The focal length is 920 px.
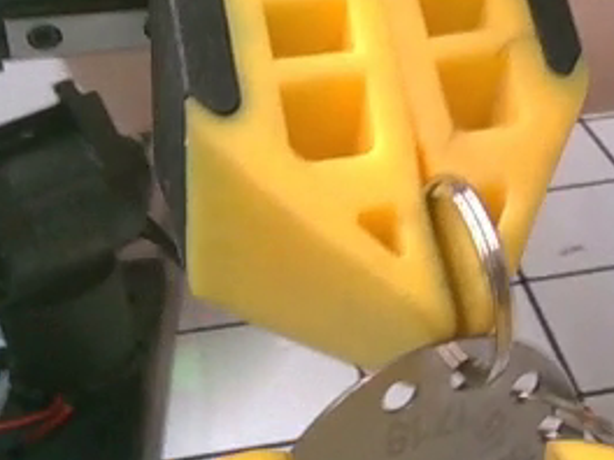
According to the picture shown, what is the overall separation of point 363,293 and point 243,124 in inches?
0.91

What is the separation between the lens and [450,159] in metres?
0.105

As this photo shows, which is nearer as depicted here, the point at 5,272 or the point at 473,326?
the point at 473,326

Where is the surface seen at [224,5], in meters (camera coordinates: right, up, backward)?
(-0.009, 0.026, -0.106)

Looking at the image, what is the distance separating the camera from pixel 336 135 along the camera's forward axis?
111 millimetres

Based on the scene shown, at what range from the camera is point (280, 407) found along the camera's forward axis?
461mm

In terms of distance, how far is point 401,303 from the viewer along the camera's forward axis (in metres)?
0.101

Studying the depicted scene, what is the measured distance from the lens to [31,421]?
1.493ft

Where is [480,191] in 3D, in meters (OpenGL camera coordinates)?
(0.020, 0.004, -0.104)

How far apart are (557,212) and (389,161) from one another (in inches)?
19.71

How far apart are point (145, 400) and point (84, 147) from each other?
0.132 metres

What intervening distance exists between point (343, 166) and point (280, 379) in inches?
15.16

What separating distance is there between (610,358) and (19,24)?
14.78 inches

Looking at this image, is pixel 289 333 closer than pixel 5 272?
Yes

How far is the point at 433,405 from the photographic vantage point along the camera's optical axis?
0.333 ft

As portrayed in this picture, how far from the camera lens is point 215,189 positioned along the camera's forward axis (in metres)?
0.105

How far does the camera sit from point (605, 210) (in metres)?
0.576

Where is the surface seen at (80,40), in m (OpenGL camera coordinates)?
(-0.039, 0.033, -0.161)

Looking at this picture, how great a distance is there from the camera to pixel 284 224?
10.3 centimetres
